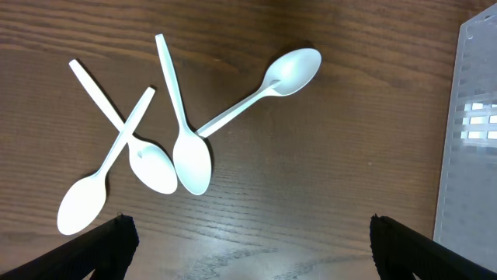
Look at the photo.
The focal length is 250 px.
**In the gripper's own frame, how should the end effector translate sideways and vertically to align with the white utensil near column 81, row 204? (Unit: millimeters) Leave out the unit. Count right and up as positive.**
-172, -99

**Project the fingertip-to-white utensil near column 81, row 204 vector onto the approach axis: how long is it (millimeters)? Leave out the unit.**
129

